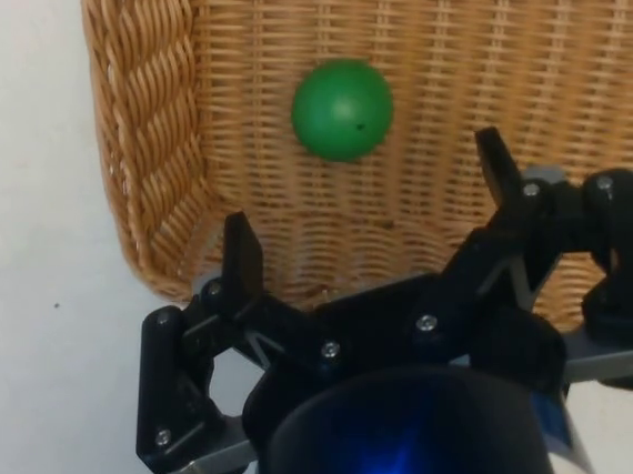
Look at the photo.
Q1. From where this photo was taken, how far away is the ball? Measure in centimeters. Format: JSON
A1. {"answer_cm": 27.6}

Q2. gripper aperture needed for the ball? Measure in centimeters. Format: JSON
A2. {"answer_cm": 4.3}

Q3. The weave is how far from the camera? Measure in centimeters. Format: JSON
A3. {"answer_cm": 30.5}

